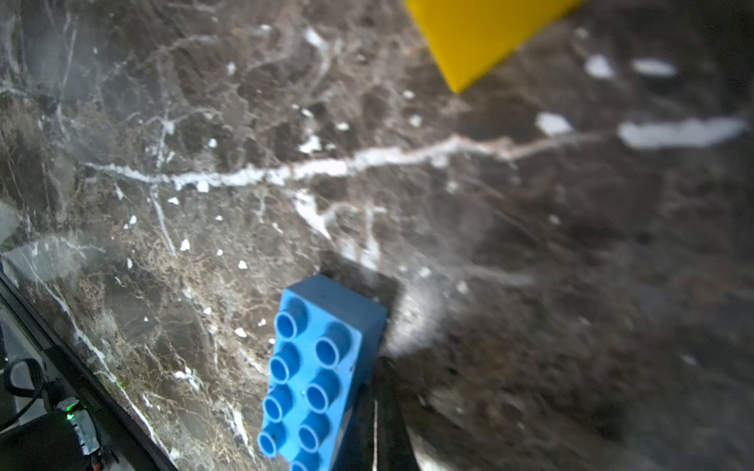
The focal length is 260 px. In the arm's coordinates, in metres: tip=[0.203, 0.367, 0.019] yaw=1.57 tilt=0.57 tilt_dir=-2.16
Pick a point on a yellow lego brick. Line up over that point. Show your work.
Yellow lego brick: at (480, 40)
Going straight down, the gripper lands at: (375, 392)
Error right in the image: about 0.031 m
Error up in the image: about 0.095 m
Image right, in the arm's axes = (cos(yaw), sin(yaw)) = (cos(1.57), sin(1.57)) = (0.001, 1.000)
Image up, in the arm's axes = (-sin(yaw), cos(yaw)) = (-1.000, 0.001)
Move = error right * image right + error up * image up = 0.031 * (0.001, 1.000) + 0.095 * (-1.000, 0.001) = (-0.095, 0.031) m
Goal = tip + move = (0.203, 0.367) + (-0.095, 0.031) = (0.108, 0.398) m
Length of the move = sqrt((-0.095)^2 + 0.031^2) = 0.100 m
Already lined up (within 0.02 m)? 0.100 >= 0.02, so no
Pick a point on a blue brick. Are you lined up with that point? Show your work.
Blue brick: at (328, 321)
Going straight down, the gripper lands at: (375, 392)
Error right in the image: about -0.009 m
Error up in the image: about 0.029 m
Image right, in the arm's axes = (cos(yaw), sin(yaw)) = (cos(1.57), sin(1.57)) = (0.001, 1.000)
Image up, in the arm's axes = (-sin(yaw), cos(yaw)) = (-1.000, 0.001)
Move = error right * image right + error up * image up = -0.009 * (0.001, 1.000) + 0.029 * (-1.000, 0.001) = (-0.029, -0.009) m
Goal = tip + move = (0.203, 0.367) + (-0.029, -0.009) = (0.174, 0.358) m
Length of the move = sqrt((-0.029)^2 + (-0.009)^2) = 0.030 m
Lined up (within 0.02 m)? 0.030 >= 0.02, so no
